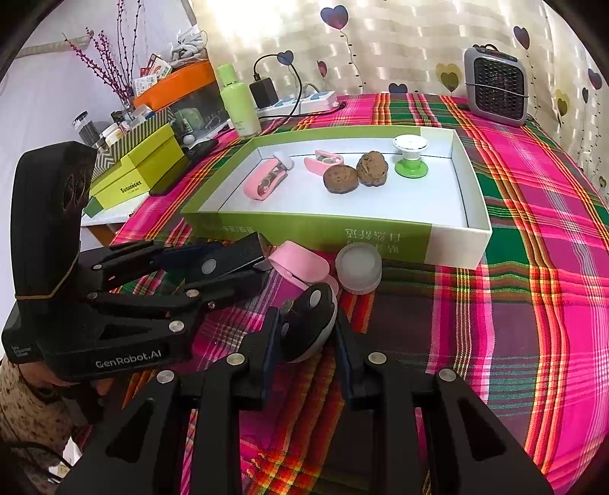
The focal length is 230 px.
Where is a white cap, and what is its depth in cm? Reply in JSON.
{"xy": [360, 268], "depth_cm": 12.9}
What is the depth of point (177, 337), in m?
0.084
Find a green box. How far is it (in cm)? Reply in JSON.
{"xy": [304, 228], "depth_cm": 15.1}
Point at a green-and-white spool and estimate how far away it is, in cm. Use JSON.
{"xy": [410, 154], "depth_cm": 17.7}
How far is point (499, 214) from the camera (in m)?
0.139
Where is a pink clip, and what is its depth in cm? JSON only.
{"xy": [300, 266], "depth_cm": 13.5}
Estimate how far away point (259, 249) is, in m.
0.155
